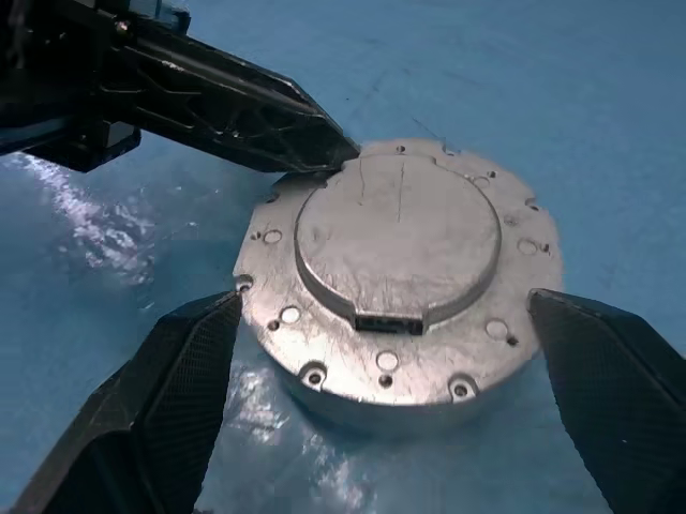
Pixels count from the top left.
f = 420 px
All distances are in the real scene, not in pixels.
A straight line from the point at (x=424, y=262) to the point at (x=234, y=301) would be 2 in long.
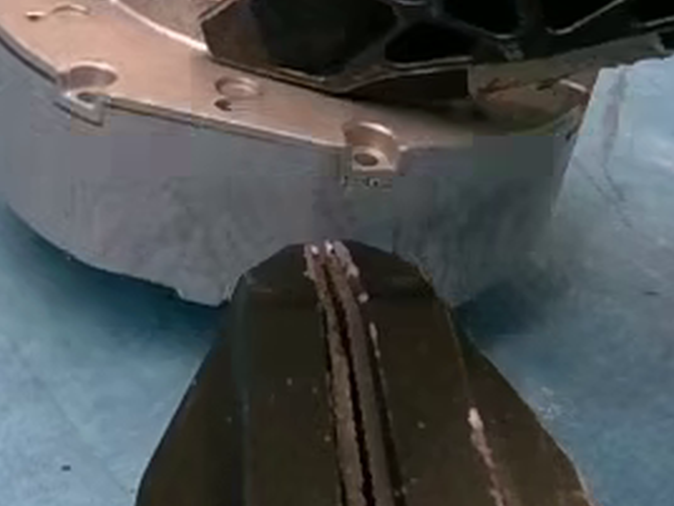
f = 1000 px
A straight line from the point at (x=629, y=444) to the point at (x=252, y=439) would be 3 in long.
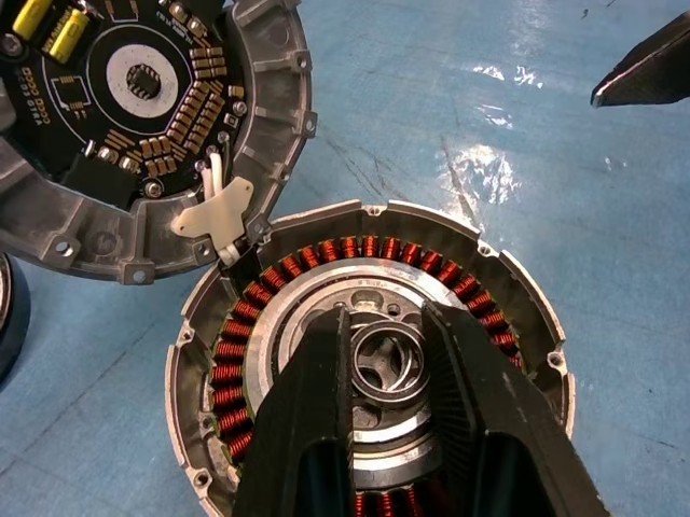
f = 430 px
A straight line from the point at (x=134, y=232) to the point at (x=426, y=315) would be 3 in long.
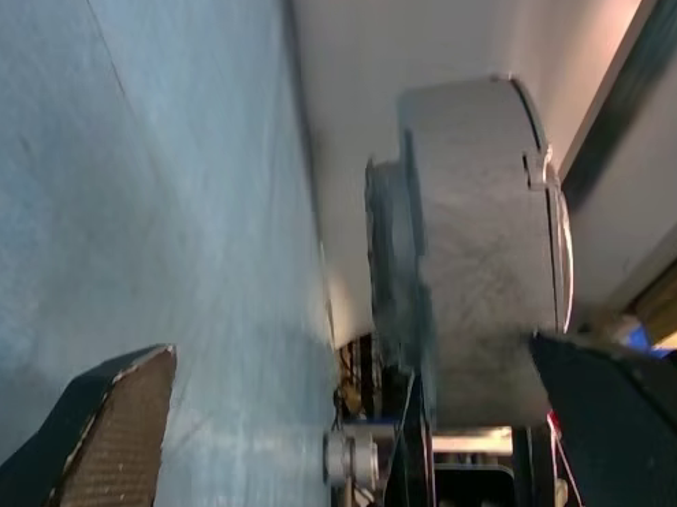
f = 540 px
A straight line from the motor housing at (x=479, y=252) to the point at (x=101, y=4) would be 5 in long.
